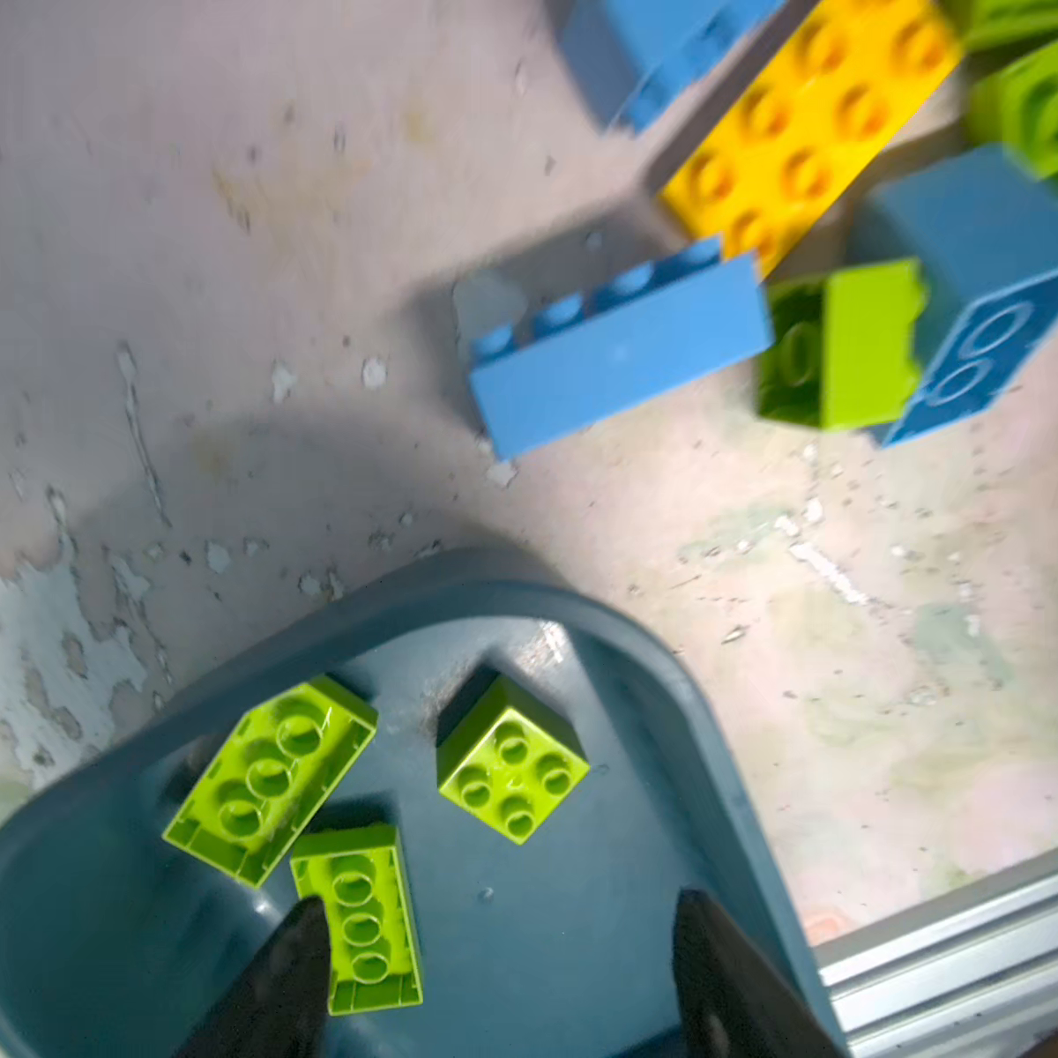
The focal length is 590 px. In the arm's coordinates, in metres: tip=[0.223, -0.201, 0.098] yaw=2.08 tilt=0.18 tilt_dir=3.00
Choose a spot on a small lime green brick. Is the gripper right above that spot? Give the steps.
Small lime green brick: pixel (513, 765)
Where the gripper would land: (462, 658)
Gap right in the picture: about 0.012 m
Gap up in the picture: about -0.020 m
Picture right, in the arm's axes = (cos(yaw), sin(yaw)) = (cos(2.08), sin(2.08)) = (-0.487, 0.873)
Picture up, in the arm's axes = (-sin(yaw), cos(yaw)) = (-0.873, -0.487)
Move = gap right * picture right + gap up * picture up = 0.012 * (-0.487, 0.873) + (-0.020) * (-0.873, -0.487) = (0.012, 0.020) m
Target = tip + move = (0.223, -0.201) + (0.012, 0.020) = (0.235, -0.181) m
Distance to move = sqrt(0.012^2 + 0.020^2) = 0.023 m
Lined up (within 0.02 m)? 0.023 >= 0.02, so no
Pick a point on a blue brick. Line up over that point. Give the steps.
Blue brick: pixel (677, 321)
Where the gripper would land: (462, 658)
Gap right in the picture: about 0.046 m
Gap up in the picture: about 0.086 m
Picture right, in the arm's axes = (cos(yaw), sin(yaw)) = (cos(2.08), sin(2.08)) = (-0.487, 0.873)
Picture up, in the arm's axes = (-sin(yaw), cos(yaw)) = (-0.873, -0.487)
Move = gap right * picture right + gap up * picture up = 0.046 * (-0.487, 0.873) + 0.086 * (-0.873, -0.487) = (-0.097, -0.002) m
Target = tip + move = (0.223, -0.201) + (-0.097, -0.002) = (0.126, -0.203) m
Distance to move = sqrt((-0.097)^2 + (-0.002)^2) = 0.097 m
Lined up before moving (within 0.02 m)? 0.097 >= 0.02, so no
